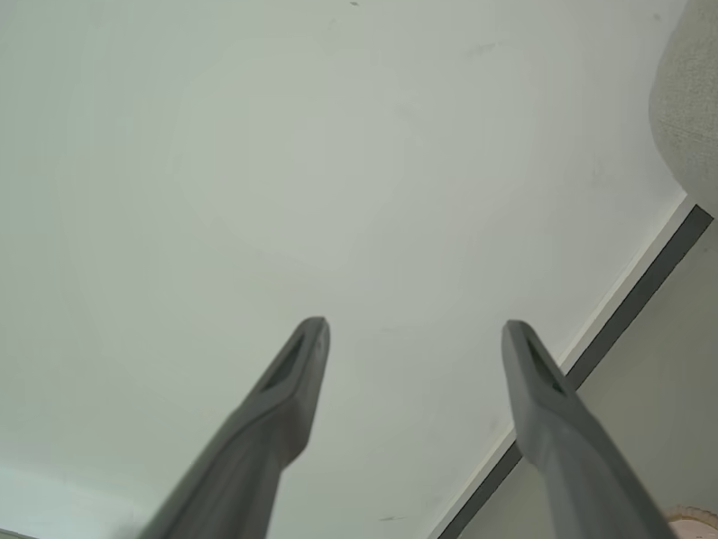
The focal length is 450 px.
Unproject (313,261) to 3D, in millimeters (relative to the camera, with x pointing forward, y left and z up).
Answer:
(701, 70, 11)

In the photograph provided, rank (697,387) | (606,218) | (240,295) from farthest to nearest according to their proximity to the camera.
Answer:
1. (240,295)
2. (606,218)
3. (697,387)

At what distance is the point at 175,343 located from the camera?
793mm

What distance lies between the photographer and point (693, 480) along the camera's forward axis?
0.483 metres

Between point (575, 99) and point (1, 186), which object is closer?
point (575, 99)

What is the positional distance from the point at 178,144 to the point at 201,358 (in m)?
0.363

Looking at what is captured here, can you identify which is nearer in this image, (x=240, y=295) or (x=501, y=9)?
(x=501, y=9)

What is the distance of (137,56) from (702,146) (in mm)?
629

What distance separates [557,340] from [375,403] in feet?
1.158

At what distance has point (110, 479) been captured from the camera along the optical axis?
0.968m

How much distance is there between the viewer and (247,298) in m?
0.741

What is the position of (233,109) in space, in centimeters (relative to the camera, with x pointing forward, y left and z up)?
(61.7, 16.3, 20.7)

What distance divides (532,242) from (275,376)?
63.0cm

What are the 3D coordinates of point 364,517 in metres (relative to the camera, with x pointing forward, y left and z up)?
(0.964, -0.009, -0.567)

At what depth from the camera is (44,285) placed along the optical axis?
2.497 ft

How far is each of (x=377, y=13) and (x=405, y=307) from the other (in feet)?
1.343

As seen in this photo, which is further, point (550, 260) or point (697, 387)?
point (550, 260)

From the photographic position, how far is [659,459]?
0.542 meters

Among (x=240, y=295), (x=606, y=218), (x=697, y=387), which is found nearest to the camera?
(x=697, y=387)

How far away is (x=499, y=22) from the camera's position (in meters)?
0.536

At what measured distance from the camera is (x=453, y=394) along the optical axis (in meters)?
0.790

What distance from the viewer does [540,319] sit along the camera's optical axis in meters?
0.705

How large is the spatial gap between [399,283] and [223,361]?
346 millimetres
